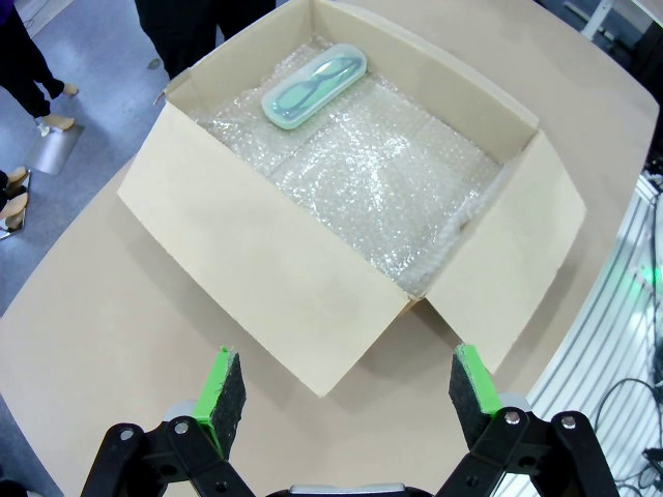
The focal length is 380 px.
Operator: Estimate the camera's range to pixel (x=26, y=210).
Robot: 143.5 centimeters.
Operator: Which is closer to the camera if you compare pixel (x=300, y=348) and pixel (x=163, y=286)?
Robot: Pixel (x=300, y=348).
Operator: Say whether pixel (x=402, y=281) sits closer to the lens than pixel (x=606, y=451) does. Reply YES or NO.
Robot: YES.
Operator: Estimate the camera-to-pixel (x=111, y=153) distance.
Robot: 151.0 centimeters.
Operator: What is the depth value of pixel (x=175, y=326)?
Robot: 40.7 centimeters.
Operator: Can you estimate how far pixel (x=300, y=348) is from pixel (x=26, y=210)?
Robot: 188.9 centimeters.
